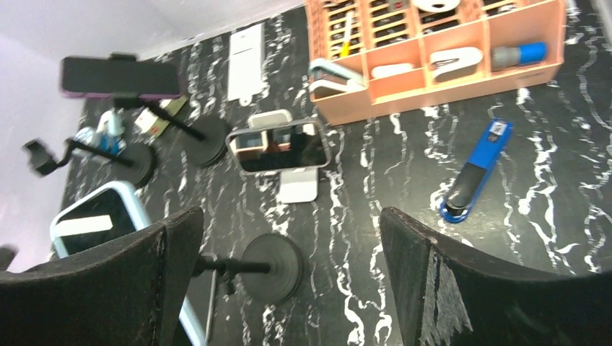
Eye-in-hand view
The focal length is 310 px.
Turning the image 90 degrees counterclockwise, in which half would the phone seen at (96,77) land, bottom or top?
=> bottom
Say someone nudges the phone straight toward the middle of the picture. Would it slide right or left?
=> right
